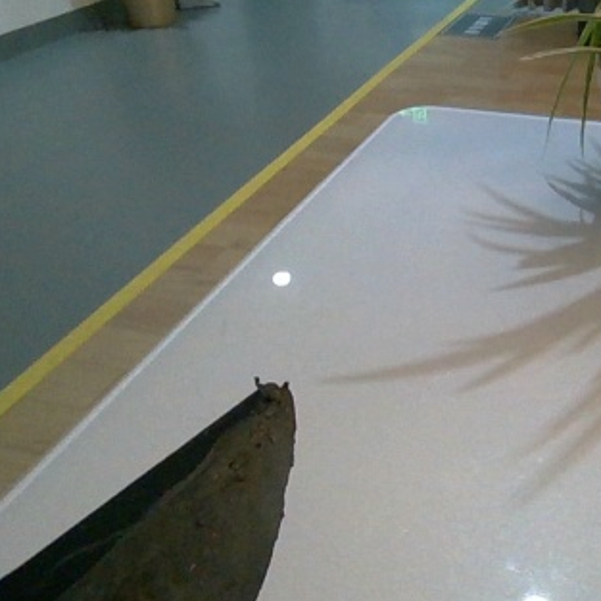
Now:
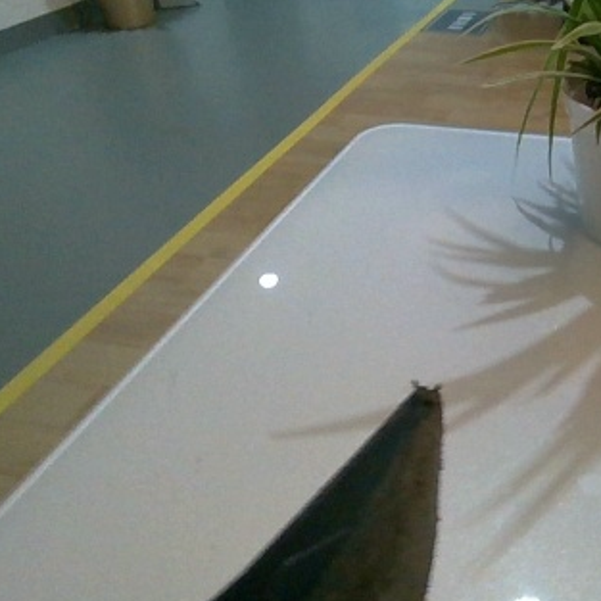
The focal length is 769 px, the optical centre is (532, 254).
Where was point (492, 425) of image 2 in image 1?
[530, 376]
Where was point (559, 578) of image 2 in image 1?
[600, 511]
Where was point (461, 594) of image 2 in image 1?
[507, 522]
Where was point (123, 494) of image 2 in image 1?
[181, 430]
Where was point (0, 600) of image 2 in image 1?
[71, 518]
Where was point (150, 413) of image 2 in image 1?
[202, 360]
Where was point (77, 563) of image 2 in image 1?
hidden
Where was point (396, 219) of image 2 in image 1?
[431, 192]
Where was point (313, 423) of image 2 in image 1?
[359, 371]
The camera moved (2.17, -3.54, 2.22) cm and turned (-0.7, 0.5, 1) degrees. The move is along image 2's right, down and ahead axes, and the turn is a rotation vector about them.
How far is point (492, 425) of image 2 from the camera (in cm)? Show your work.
In image 1: (530, 376)
Lens distortion: small
Corrected for the turn = (530, 376) rotated by (0.7, -0.5, -1) degrees = (525, 366)
Shift in y = 366 − 425 = -59 px
Pixels from centre = 366 − 254 = 112 px
Depth = (focal length × move down − pixels from centre × move ahead) / shift = (769 × (-3.54) − 112 × 2.22) / (-59) = (-2722.26 − 248.64) / (-59) = -2970.9 / (-59) = 50.4 cm
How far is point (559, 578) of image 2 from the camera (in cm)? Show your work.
In image 1: (600, 511)
Lens distortion: small
Corrected for the turn = (600, 511) rotated by (0.7, -0.5, -1) degrees = (597, 499)
Shift in y = 499 − 578 = -79 px
Pixels from centre = 499 − 254 = 245 px
Depth = (focal length × move down − pixels from centre × move ahead) / shift = (769 × (-3.54) − 245 × 2.22) / (-79) = (-2722.26 − 543.9) / (-79) = -3266.16 / (-79) = 41.3 cm
